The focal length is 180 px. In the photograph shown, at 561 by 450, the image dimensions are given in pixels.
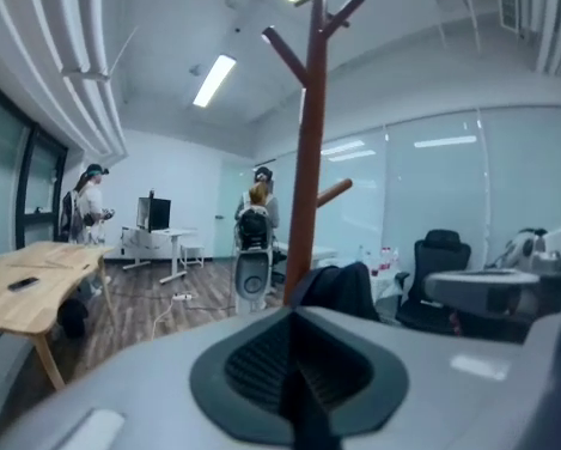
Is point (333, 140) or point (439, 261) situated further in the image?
point (333, 140)

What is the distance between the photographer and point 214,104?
343.1 centimetres

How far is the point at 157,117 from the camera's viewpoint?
3022 mm

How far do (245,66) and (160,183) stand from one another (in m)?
2.697

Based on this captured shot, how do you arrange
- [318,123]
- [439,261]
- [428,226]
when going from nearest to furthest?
[318,123] → [439,261] → [428,226]

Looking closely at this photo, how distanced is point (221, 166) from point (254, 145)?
109.4 centimetres

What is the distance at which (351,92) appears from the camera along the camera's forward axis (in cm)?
239.9

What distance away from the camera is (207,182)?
12.630 feet

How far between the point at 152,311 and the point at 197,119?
12.626 ft

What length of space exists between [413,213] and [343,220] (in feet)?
3.042

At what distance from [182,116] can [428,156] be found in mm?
4488

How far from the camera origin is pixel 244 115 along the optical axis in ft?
12.784

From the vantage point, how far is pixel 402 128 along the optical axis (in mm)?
1837

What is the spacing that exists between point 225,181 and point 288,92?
2.365 m

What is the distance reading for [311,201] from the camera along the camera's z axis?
22.5 centimetres

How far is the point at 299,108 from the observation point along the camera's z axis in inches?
129.26

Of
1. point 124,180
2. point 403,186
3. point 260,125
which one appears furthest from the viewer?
point 260,125

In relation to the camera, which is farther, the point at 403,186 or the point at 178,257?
the point at 178,257

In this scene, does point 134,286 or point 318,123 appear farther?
point 134,286

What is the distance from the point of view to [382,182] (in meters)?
2.042

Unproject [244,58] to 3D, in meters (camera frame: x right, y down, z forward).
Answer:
(-0.582, -2.574, 2.162)

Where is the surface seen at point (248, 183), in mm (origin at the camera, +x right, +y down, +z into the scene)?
(-818, -1042, 4457)

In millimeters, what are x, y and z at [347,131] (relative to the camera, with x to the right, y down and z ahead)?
(1017, -1442, 2464)
